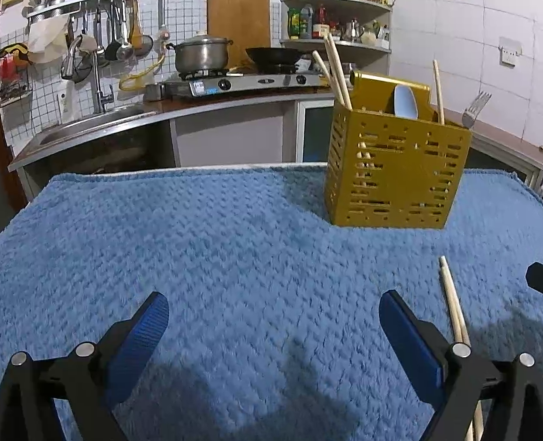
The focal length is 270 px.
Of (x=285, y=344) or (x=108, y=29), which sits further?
(x=108, y=29)

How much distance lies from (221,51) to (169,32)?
0.44m

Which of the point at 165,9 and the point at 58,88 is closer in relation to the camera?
the point at 58,88

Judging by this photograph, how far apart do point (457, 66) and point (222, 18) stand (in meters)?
1.43

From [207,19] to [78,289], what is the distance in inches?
62.23

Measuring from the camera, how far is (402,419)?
12.1 cm

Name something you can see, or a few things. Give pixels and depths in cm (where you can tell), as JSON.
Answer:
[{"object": "steel pot", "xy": [200, 54], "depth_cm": 96.9}, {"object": "fork", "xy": [474, 108]}]

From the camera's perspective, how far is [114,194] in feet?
1.15

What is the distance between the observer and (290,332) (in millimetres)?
184

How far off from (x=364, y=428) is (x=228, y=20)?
1.75 meters

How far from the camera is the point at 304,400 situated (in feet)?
0.46

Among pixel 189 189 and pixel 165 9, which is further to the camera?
pixel 165 9

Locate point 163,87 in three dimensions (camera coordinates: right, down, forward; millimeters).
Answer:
(-539, -661, 1152)

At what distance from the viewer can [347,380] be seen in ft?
0.49

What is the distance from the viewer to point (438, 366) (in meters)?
0.06

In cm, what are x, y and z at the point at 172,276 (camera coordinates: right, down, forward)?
(-8.9, 5.0, 22.6)

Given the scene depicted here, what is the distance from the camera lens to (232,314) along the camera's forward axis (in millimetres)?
197

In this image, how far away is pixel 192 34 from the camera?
120.2 cm
